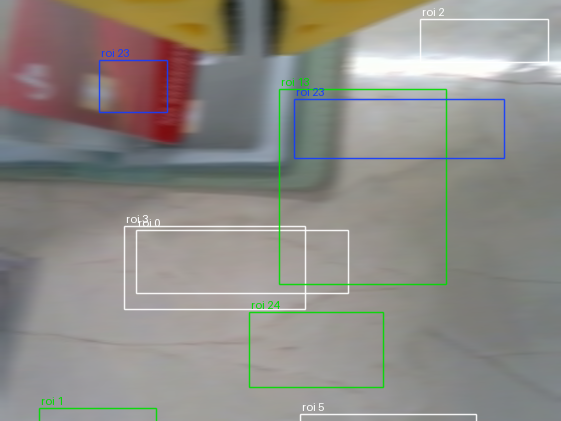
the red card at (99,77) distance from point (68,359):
10.0 cm
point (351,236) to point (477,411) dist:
5.2 cm
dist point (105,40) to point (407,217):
10.2 cm
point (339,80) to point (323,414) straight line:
9.6 cm
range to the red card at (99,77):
13.7 cm
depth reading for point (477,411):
11.2 cm
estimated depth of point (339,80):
14.2 cm
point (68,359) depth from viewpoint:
16.4 cm
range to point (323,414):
12.6 cm
